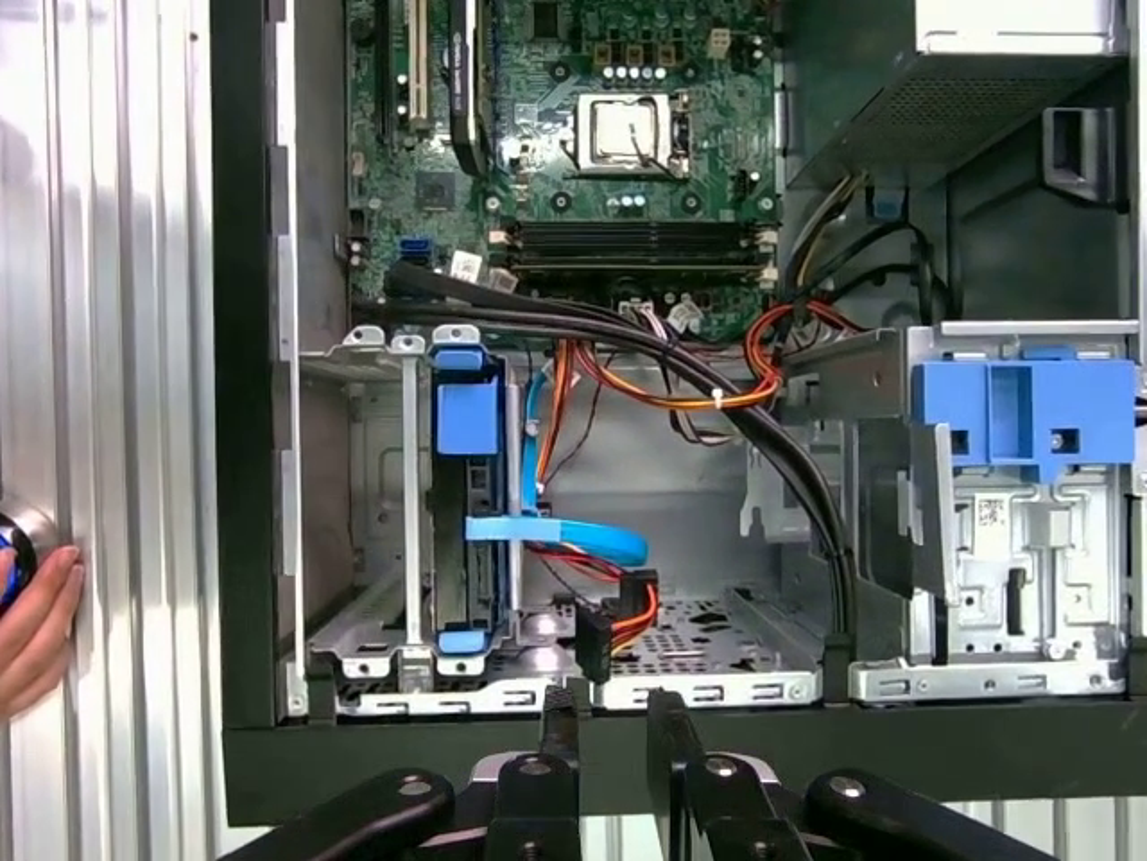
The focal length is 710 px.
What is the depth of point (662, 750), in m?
0.128
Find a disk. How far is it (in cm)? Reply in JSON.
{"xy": [465, 522], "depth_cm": 26.7}
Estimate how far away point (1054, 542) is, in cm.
26.1
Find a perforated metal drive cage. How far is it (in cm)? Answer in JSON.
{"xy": [717, 646], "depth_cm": 32.0}
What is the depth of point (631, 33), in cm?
40.3
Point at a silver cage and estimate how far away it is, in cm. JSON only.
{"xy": [1056, 603], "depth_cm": 26.7}
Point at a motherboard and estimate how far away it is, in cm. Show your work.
Location: (592, 106)
Opposite edges: (348, 170), (773, 170)
Apparent size = 773 - 348 = 425 px
True size: about 24.2 cm
Distance from the camera = focal length * true size / apparent size = 710 * 24.2 / 425 = 40.4 cm
